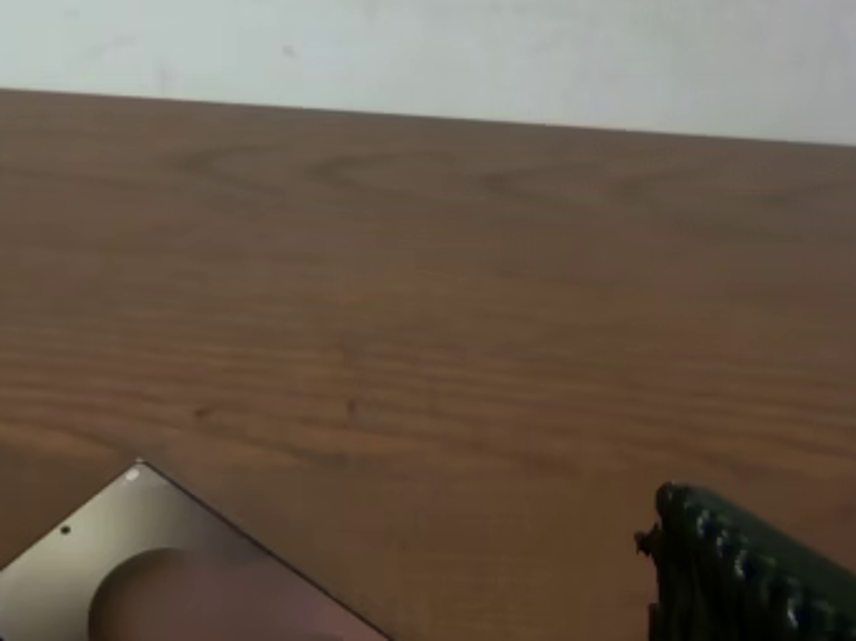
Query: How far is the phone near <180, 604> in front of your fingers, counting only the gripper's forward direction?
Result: It's 0.109 metres.
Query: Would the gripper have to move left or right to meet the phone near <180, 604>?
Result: I'd say left.
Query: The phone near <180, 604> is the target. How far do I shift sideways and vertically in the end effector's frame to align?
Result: It's 0.040 metres to the left and 0.144 metres down in the gripper's frame.
